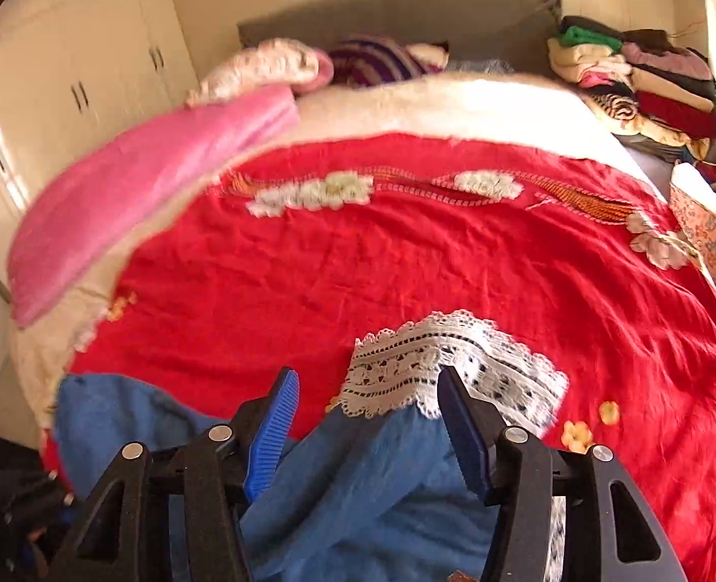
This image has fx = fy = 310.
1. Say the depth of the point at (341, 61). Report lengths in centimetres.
Maybe 123.0 centimetres.
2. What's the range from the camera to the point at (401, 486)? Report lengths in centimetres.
I'd say 15.7 centimetres.
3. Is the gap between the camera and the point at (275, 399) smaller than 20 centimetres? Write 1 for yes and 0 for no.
1
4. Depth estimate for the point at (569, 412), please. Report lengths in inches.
About 6.9 inches.
